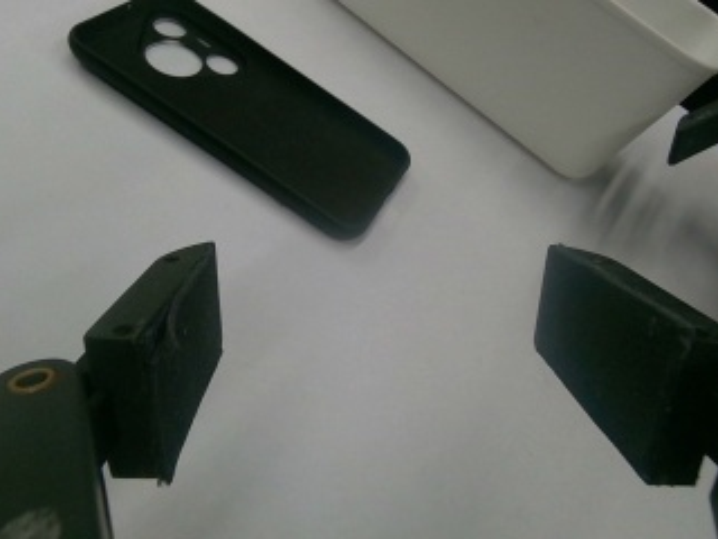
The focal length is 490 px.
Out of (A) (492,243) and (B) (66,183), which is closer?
(B) (66,183)

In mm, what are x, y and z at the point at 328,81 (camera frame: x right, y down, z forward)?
(-18, -110, 285)

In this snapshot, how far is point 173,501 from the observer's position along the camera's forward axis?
143 millimetres

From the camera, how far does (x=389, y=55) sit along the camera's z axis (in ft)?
1.07

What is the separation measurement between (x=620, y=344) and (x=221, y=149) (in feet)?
0.61

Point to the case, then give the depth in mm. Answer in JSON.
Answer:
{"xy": [247, 106], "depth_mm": 244}

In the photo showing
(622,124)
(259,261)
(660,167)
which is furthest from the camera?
(660,167)

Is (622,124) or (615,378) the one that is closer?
(615,378)

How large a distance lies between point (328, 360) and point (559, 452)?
0.10 metres

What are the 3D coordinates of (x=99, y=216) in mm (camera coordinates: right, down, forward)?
(-101, -21, 183)

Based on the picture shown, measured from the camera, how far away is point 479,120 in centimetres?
32.2

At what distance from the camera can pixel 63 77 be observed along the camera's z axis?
0.21m

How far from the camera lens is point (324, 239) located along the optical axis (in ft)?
0.72

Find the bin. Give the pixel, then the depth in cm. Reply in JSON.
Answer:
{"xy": [548, 77], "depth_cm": 28.7}

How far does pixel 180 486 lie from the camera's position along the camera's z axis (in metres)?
0.15

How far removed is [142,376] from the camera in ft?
0.22

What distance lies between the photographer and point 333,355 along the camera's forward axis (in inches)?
7.50

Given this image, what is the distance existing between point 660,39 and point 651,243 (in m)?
0.13

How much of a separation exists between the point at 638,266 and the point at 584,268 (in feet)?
0.79
